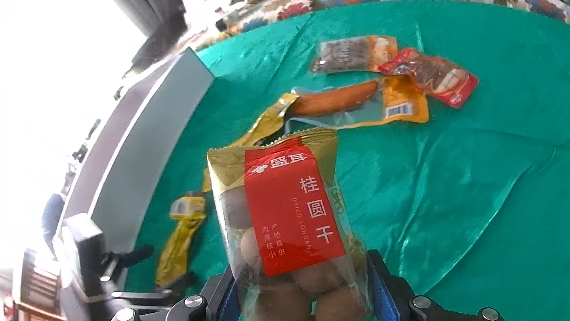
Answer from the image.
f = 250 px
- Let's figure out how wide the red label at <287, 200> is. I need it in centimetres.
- About 3.0 cm across.
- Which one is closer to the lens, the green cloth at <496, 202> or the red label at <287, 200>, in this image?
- The red label is closest.
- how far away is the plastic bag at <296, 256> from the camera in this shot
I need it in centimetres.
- Somewhere near 8.7 cm.
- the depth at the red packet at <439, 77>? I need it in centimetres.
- The depth is 23.4 cm.
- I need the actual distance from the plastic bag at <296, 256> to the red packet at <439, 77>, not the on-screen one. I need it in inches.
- I get 10.5 in.
